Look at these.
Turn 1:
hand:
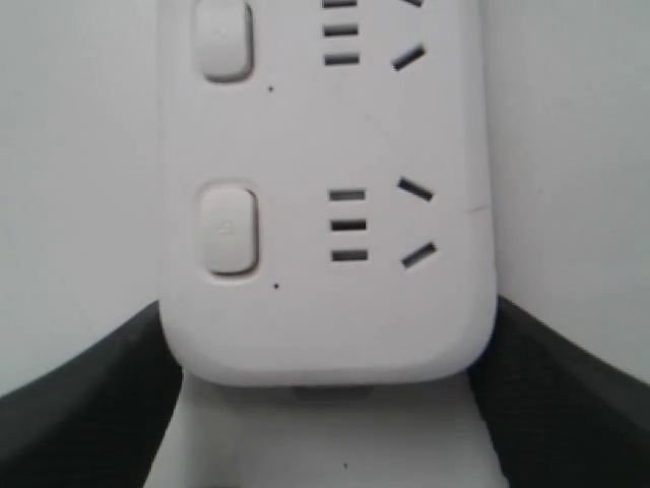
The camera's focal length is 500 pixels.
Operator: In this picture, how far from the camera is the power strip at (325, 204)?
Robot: Approx. 98 mm.
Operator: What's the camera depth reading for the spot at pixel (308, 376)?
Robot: Approx. 96 mm.
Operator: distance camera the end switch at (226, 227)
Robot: Approx. 99 mm.
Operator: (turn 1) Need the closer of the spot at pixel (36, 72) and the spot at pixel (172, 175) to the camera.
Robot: The spot at pixel (172, 175).
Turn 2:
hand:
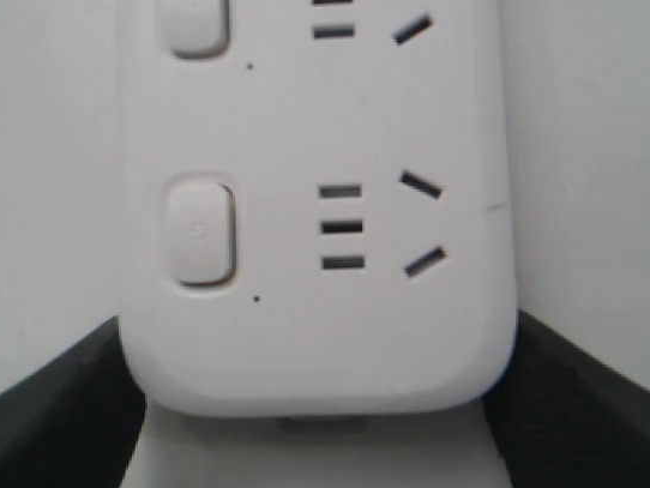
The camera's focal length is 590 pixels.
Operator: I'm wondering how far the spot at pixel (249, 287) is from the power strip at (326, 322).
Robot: Approx. 14 mm.
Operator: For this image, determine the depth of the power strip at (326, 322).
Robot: Approx. 95 mm.
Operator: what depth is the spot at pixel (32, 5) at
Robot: Approx. 138 mm.
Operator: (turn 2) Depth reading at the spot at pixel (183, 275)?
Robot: Approx. 97 mm.
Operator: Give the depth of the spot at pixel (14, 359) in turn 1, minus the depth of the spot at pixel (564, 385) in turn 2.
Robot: 44 mm.
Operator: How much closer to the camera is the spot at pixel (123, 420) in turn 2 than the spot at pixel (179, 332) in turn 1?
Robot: 20 mm.
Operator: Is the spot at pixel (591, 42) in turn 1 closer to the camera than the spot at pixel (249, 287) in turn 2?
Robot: Nope.
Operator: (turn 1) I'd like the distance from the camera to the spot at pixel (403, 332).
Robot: Approx. 96 mm.
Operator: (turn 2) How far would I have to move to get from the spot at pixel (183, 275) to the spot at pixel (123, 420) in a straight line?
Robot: Approx. 26 mm.
